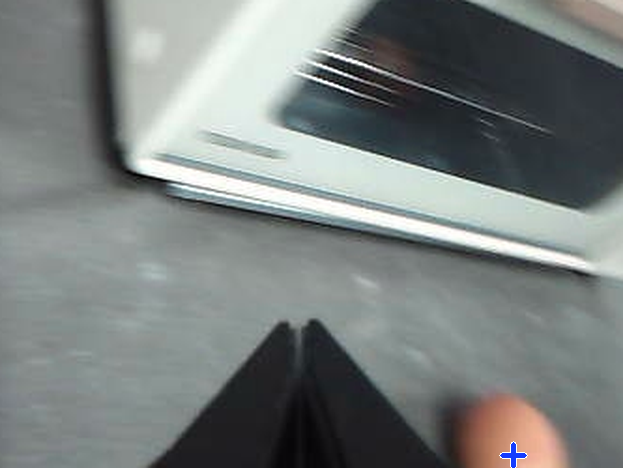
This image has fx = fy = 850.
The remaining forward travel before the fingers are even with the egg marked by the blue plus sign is 7.5 in.
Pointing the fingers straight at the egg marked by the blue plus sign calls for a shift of 3.6 in to the right and 7.3 in down.
